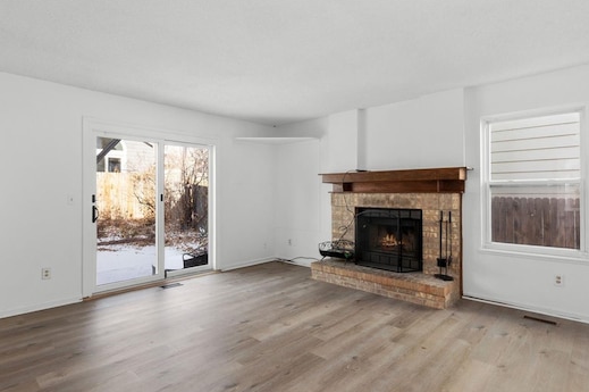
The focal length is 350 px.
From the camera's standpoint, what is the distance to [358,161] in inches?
202

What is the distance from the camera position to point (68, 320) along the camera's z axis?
10.7ft

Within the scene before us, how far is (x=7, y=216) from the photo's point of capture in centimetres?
333

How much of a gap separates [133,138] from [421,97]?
12.3 ft

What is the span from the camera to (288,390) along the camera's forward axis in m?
2.23

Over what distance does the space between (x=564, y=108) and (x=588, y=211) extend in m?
1.04

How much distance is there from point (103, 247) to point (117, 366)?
2.12 metres

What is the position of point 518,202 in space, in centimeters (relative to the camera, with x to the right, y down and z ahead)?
(244, 7, 399)

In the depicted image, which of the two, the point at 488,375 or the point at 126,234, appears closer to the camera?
the point at 488,375

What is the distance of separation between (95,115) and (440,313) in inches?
174

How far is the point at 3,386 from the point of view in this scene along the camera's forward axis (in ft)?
7.10

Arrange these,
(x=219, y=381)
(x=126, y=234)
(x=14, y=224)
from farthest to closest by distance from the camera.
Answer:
(x=126, y=234) → (x=14, y=224) → (x=219, y=381)

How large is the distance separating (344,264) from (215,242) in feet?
6.61

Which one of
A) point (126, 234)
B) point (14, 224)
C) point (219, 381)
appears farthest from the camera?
point (126, 234)

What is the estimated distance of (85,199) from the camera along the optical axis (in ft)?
12.8

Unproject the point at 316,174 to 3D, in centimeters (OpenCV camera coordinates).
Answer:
(34, -36, 579)

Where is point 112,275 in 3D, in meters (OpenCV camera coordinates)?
(-2.30, 1.00, 4.27)

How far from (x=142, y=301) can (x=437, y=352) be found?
303cm

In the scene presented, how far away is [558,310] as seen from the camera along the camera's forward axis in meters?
3.65

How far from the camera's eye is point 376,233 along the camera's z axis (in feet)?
16.4

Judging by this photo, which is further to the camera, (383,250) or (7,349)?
(383,250)

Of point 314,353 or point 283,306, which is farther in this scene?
point 283,306

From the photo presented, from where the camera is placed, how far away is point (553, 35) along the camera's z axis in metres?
2.80
